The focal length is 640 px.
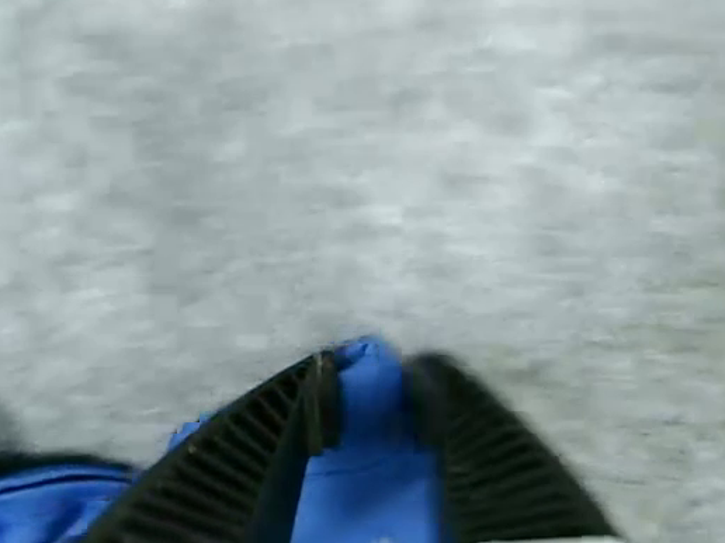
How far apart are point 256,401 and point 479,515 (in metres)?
0.045

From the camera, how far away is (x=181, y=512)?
88 millimetres

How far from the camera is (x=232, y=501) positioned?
92 mm

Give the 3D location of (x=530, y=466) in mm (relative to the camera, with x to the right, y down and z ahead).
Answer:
(25, 29, 96)

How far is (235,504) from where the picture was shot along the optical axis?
9.2 cm

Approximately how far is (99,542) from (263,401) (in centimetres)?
3.7

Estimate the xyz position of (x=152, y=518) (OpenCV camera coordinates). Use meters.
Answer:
(-0.028, 0.033, 0.087)

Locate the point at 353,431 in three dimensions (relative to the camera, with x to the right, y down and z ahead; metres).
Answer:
(-0.002, 0.034, 0.137)

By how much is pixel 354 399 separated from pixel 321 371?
1.2cm

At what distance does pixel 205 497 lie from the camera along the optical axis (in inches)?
3.61

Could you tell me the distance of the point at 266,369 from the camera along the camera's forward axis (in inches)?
5.75

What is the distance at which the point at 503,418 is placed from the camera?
4.20 inches

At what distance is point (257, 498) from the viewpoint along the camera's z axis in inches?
3.65

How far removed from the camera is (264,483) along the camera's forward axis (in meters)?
0.095

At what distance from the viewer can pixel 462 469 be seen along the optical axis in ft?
0.313

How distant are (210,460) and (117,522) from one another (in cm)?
1.6
